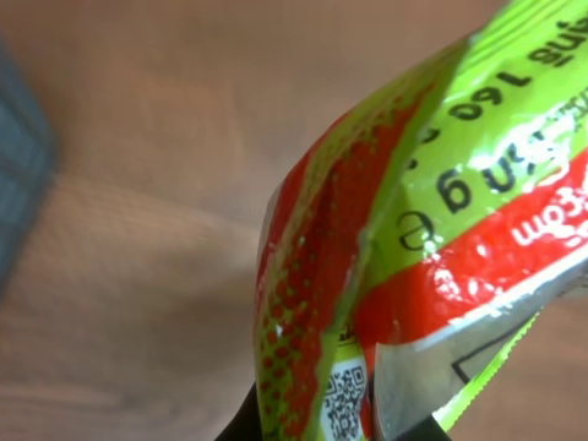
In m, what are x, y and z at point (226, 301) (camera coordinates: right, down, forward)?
(-0.058, 0.071, 0.353)

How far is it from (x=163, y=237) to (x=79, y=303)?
0.083 m

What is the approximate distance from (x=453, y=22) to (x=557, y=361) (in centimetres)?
39.0

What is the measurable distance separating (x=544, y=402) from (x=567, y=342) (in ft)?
0.223

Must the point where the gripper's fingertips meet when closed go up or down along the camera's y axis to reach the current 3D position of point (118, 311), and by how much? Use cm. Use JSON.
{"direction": "down", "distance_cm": 4.1}

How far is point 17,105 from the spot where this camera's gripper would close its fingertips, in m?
0.276

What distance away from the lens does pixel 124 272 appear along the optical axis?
345mm

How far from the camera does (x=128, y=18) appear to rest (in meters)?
0.382

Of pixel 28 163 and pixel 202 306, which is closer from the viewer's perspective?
pixel 28 163

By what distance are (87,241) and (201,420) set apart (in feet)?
0.578

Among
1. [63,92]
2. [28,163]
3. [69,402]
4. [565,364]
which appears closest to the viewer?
[28,163]

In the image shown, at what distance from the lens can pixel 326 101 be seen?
0.399 m

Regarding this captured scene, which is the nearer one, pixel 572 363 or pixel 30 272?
pixel 30 272

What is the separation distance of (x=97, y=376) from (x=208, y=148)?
0.211 metres

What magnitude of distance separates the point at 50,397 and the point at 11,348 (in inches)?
1.91

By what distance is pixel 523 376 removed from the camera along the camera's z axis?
0.382 meters

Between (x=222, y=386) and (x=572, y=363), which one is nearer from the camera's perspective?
(x=222, y=386)

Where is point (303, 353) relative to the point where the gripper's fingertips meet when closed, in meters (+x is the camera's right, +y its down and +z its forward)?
(-0.006, -0.011, -0.025)

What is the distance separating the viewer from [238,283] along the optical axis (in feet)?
1.171

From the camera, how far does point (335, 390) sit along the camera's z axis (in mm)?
68

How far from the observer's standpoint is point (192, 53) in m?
0.386

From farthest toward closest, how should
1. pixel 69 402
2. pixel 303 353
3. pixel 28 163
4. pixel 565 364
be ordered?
pixel 565 364 → pixel 69 402 → pixel 28 163 → pixel 303 353

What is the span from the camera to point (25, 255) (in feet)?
1.102

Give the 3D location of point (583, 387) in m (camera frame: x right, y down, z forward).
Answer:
(0.305, 0.176, 0.389)

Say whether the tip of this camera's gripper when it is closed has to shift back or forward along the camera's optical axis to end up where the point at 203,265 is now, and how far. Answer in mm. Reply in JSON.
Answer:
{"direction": "forward", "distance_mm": 261}

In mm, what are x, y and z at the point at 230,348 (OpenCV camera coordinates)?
(-53, 110, 347)

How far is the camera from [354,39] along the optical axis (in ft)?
1.365
